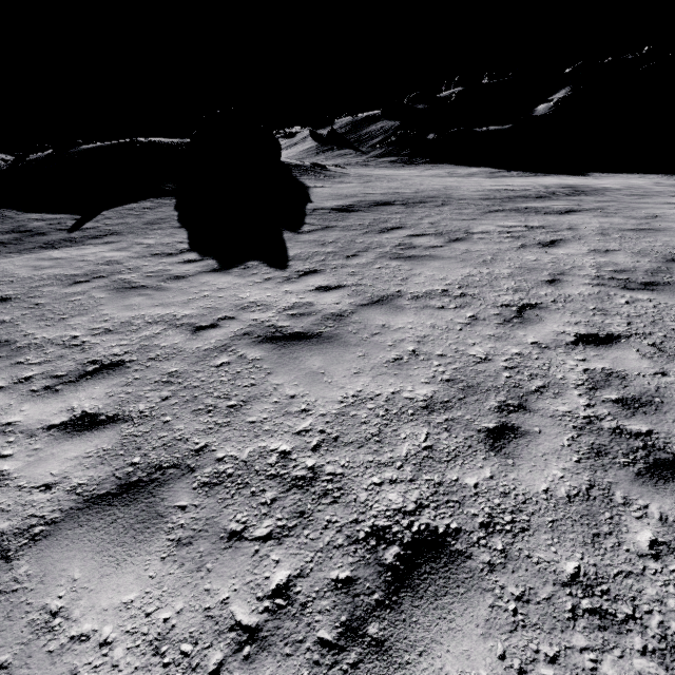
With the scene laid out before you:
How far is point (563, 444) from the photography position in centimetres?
283

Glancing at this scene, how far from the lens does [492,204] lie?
41.4 feet

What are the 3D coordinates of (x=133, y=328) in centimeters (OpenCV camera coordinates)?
(-312, -14, 516)

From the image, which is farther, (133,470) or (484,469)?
(133,470)

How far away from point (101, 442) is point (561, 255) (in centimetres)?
828

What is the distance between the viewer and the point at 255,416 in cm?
338

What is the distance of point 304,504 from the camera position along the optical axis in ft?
8.25

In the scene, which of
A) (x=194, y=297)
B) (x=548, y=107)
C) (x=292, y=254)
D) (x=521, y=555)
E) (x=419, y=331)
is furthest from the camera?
(x=548, y=107)

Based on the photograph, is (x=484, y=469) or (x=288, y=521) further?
(x=484, y=469)

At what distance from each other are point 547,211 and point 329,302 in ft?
30.9

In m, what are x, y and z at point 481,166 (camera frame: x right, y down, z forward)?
(18.36, -21.85, 43.03)

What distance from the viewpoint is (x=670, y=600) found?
6.16 feet

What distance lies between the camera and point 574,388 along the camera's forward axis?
3428 millimetres

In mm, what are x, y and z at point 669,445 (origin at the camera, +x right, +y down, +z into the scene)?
(2707, 882, 2754)

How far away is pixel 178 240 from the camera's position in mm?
10156

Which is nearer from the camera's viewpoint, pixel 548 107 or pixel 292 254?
pixel 292 254

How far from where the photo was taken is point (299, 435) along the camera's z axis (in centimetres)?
312

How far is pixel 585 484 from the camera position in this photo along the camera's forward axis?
2.50 meters

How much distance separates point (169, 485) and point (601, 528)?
3.13 meters

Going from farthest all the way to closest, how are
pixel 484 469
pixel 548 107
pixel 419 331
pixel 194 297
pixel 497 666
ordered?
pixel 548 107 > pixel 194 297 > pixel 419 331 > pixel 484 469 > pixel 497 666

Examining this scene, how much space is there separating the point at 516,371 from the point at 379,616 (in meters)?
2.79

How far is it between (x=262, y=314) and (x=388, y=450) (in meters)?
3.26

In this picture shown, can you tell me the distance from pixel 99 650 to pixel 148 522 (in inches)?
28.6
